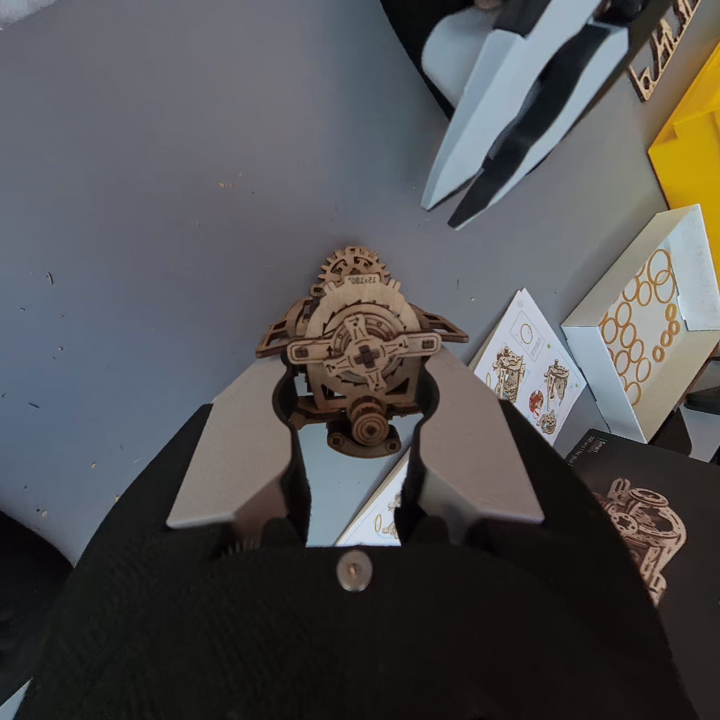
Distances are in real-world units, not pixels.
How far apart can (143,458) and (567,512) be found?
0.200 metres

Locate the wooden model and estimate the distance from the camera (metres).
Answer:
(360, 350), 0.100 metres

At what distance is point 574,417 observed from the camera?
0.322 metres

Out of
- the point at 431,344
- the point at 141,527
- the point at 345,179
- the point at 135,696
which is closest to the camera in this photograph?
the point at 135,696

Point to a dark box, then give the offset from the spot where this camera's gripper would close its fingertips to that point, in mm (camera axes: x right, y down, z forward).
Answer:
[642,518], offset (232, 142, 93)

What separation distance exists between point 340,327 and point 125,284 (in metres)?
0.133

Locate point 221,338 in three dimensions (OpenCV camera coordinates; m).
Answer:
(-0.082, -0.013, 0.179)

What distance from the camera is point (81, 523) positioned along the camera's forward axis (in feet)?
0.537

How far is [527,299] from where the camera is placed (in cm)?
27.0

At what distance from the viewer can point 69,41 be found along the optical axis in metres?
0.138

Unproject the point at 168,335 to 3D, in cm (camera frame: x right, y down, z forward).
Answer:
(-10.7, -1.3, 16.8)

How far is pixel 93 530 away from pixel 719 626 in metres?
0.374

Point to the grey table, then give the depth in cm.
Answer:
(136, 195), 15.5 cm

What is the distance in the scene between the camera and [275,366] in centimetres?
10.8

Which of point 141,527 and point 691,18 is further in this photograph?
point 691,18

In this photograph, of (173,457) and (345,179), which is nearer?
(173,457)

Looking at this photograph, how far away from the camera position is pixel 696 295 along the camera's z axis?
1.158 feet

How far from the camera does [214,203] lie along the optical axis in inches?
6.63

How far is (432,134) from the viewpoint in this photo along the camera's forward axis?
21.4 cm

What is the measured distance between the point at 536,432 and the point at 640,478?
0.290 metres
